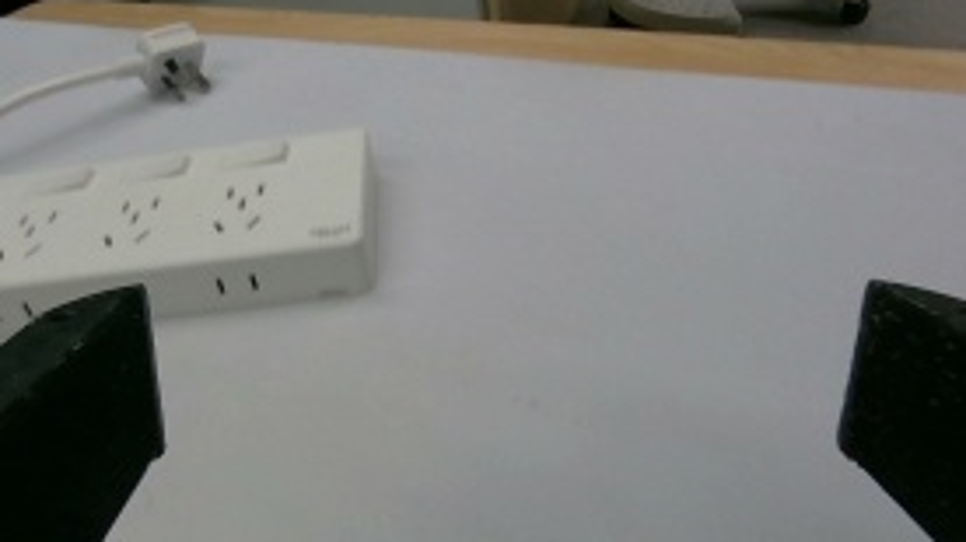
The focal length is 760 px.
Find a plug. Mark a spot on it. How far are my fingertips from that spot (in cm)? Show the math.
Where the fingertips would meet: pixel (492, 306), depth: about 11.2 cm
Plug: pixel (173, 47), depth: about 43.2 cm
Forward = object depth - fingertip depth = 43.2 - 11.2 = 32.0 cm
Right of the fingertips: about -15.6 cm
Down from the fingertips: about -12.9 cm
Straight-line distance = sqrt(forward^2 + right^2 + down^2) = sqrt(32.0^2 + (-15.6)^2 + (-12.9)^2) = 37.9 cm
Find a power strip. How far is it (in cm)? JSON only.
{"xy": [229, 225], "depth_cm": 29.0}
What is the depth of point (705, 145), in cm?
33.7
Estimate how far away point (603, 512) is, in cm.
20.3
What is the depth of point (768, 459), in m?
0.209
